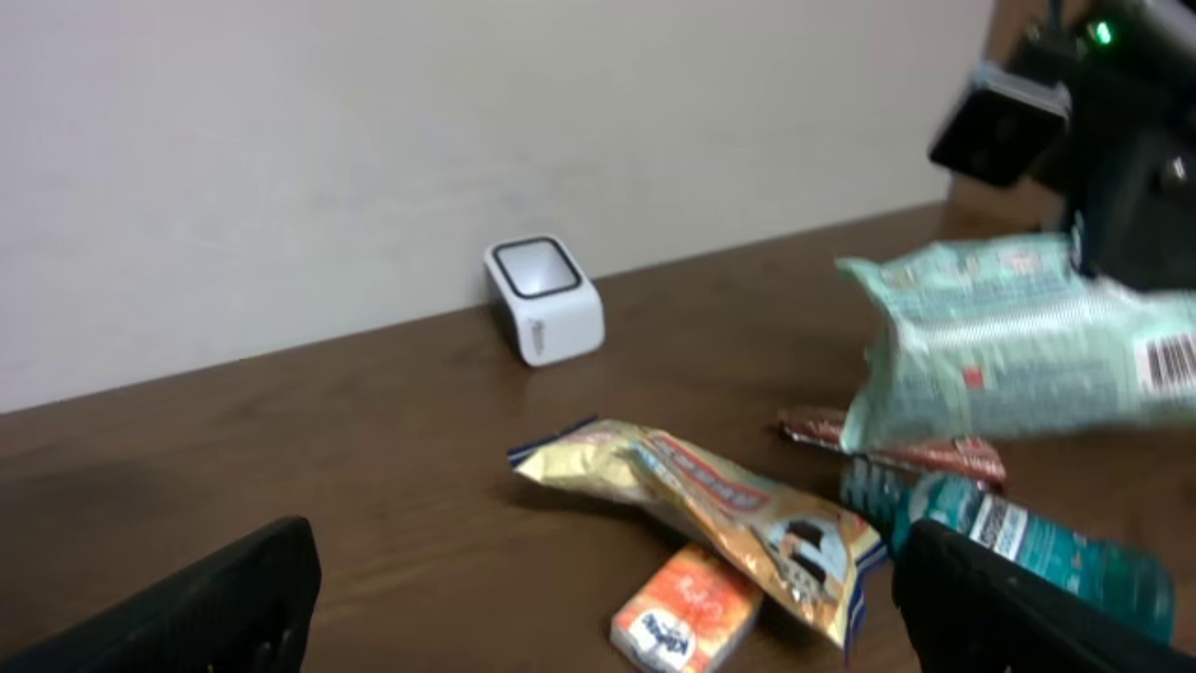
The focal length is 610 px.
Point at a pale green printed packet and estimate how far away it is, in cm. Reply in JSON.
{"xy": [1023, 348], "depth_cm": 19.3}
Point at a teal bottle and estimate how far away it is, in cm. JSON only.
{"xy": [1094, 569], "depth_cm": 33.5}
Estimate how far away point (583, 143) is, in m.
0.673
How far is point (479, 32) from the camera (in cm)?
57.5
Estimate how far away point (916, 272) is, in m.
0.221
